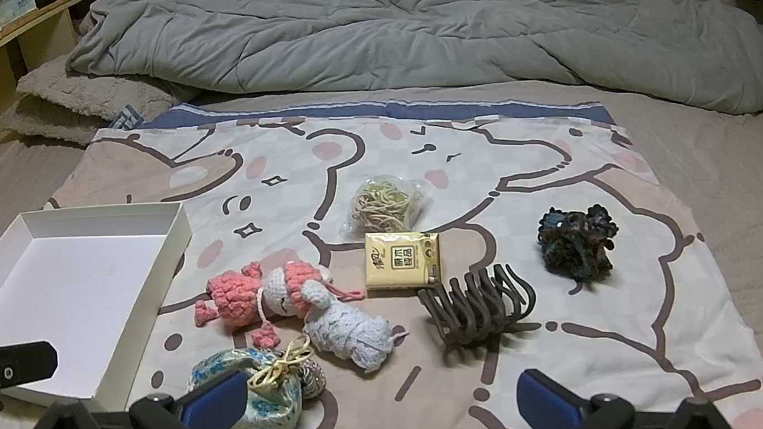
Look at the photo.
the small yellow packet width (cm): 7.0
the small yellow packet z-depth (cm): 39.7
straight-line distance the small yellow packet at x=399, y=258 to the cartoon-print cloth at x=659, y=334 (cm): 26.9
